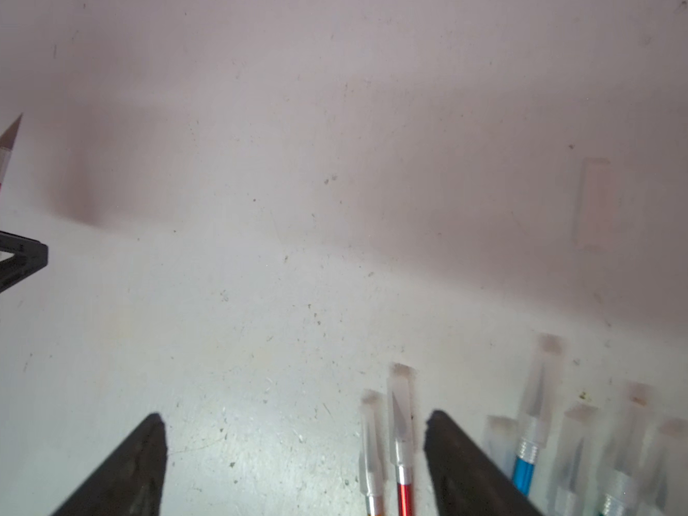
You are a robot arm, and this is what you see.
Q1. does the tool need to go right to center on the loose cap seen at column 594, row 204
a. Yes b. No
A1. a

Q2. you need to point at the loose cap seen at column 594, row 204 - up or down in your camera picture?
a. up b. down
A2. a

Q3. How far forward must the end effector still travel before its fingertips draw even with the loose cap seen at column 594, row 204?
a. 5.1 cm b. 22.3 cm c. 46.7 cm d. 10.6 cm
A3. d

